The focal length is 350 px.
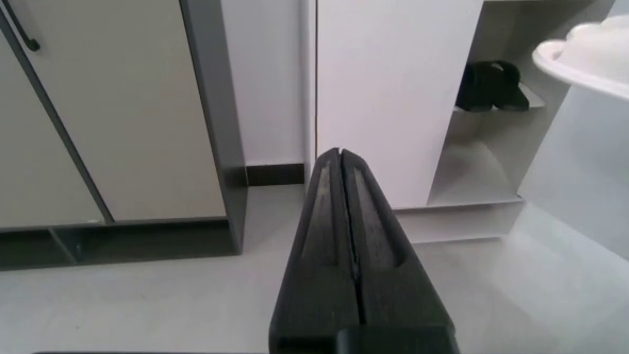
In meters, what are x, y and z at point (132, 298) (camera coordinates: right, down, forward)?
(-0.397, 0.264, 0.756)

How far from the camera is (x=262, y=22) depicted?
29.08 inches

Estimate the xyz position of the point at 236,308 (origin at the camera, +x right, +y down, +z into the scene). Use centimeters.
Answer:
(-16.6, 28.0, 74.0)

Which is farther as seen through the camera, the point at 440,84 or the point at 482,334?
the point at 482,334

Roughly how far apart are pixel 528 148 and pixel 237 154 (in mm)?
648

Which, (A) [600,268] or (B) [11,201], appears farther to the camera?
(A) [600,268]

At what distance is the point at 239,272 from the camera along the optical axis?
803mm

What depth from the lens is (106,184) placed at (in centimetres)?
64.8

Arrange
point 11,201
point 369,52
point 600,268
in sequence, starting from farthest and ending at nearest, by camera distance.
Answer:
point 600,268 > point 11,201 > point 369,52

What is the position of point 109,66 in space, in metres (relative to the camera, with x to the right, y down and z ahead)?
(-0.300, -0.161, 0.503)

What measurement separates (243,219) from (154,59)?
0.466 metres

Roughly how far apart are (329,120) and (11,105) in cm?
49.8

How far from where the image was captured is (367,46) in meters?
0.517

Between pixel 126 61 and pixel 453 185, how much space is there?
2.301ft

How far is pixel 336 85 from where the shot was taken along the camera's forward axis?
0.553 m

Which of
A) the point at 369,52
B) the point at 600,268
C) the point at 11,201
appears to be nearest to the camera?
the point at 369,52

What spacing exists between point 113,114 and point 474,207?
0.805 m

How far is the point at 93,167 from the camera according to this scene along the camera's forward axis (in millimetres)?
619

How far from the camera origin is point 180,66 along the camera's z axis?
0.511 metres

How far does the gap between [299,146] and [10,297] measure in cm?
73.9

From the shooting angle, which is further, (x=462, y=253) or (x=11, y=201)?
(x=462, y=253)

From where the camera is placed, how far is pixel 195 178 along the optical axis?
0.654 metres

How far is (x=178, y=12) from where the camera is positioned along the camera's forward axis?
1.515ft
